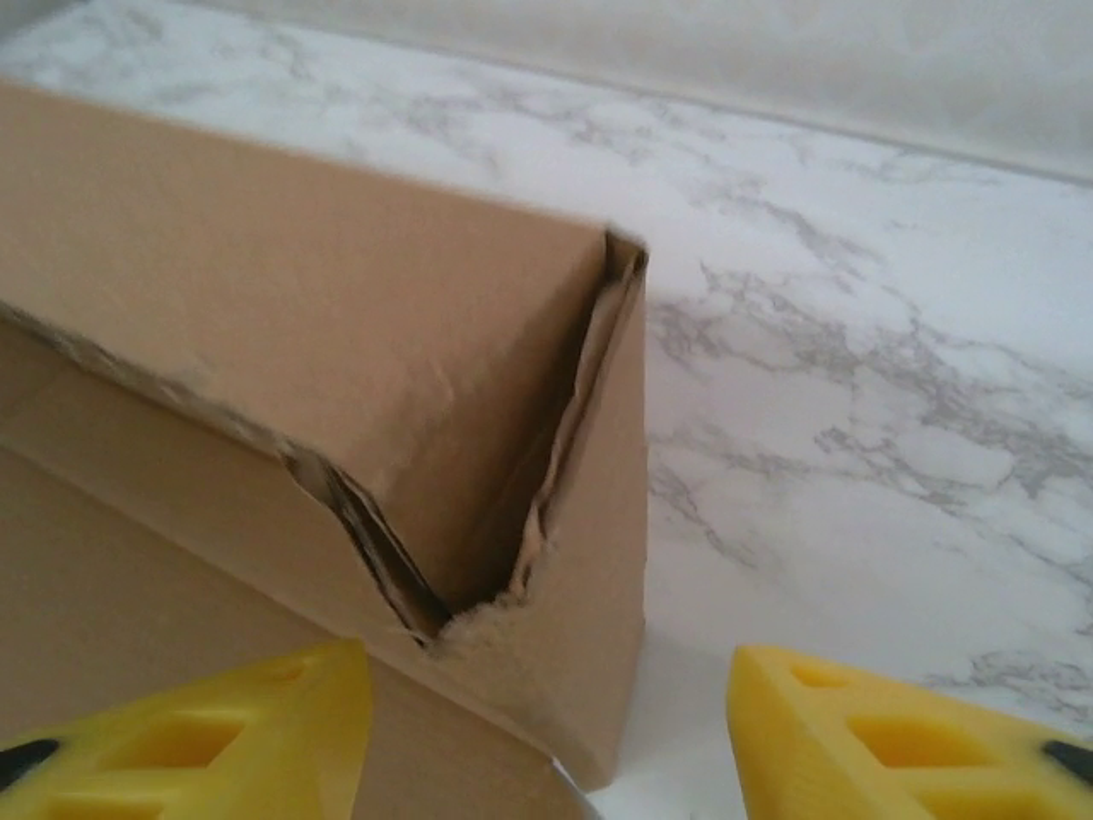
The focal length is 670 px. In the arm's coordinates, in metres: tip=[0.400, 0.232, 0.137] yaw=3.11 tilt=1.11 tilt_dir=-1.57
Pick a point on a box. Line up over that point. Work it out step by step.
Box: at (316, 397)
Spot straight below the gripper: (582, 812)
Error right in the picture ≈ -0.021 m
Error up in the picture ≈ 0.014 m
Picture right, in the arm's axes = (cos(yaw), sin(yaw)) = (cos(3.11), sin(3.11)) = (-1.000, 0.032)
Picture up, in the arm's axes = (-sin(yaw), cos(yaw)) = (-0.032, -1.000)
Move = error right × picture right + error up × picture up = -0.021 × (-1.000, 0.032) + 0.014 × (-0.032, -1.000) = (0.021, -0.015) m
Target = tip + move = (0.400, 0.232) + (0.021, -0.015) = (0.421, 0.217) m
Length of the move = √(0.021² + (-0.015)²) = 0.026 m
Lined up before moving (within 0.02 m)? 0.026 ≥ 0.02, so no
